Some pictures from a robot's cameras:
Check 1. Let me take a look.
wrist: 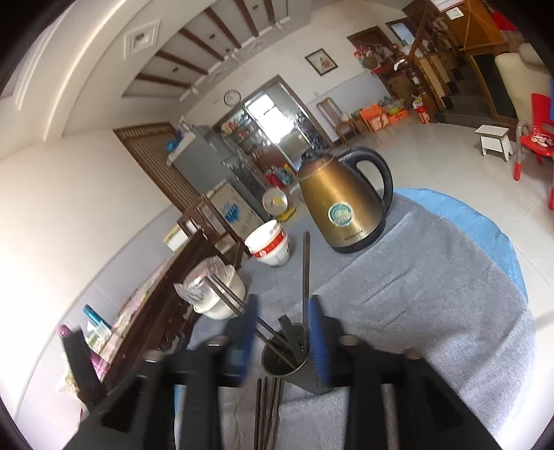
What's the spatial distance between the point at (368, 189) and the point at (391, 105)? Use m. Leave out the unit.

4.16

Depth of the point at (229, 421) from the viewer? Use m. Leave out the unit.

0.30

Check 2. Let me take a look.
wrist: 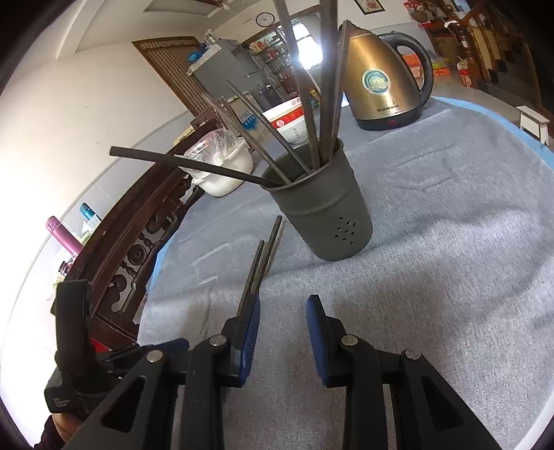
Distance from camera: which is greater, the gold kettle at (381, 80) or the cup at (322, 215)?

gold kettle

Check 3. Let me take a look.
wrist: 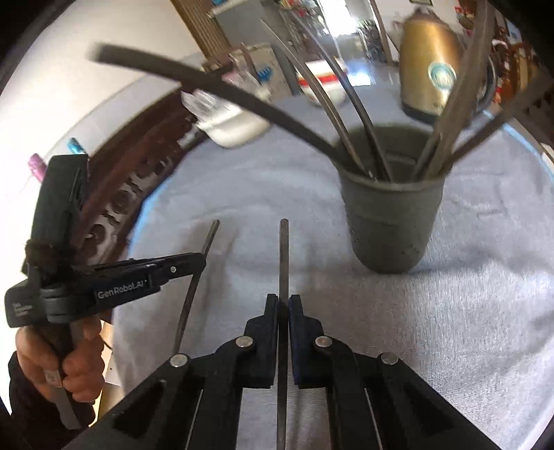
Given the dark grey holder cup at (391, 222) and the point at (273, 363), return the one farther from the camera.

dark grey holder cup at (391, 222)

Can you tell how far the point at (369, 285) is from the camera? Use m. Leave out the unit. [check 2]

0.17

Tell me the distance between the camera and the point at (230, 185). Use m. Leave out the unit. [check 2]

0.52

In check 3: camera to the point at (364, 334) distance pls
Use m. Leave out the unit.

0.15

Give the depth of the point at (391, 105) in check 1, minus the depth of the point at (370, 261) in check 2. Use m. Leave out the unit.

2.85

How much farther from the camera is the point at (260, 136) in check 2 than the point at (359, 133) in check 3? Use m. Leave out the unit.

1.93

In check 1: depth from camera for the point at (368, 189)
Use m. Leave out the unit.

0.41

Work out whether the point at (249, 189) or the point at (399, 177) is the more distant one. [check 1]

point at (249, 189)

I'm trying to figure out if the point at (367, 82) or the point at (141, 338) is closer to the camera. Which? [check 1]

point at (141, 338)

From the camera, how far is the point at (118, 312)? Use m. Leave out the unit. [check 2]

0.42

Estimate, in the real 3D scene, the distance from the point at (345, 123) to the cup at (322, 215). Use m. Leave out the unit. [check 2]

0.43

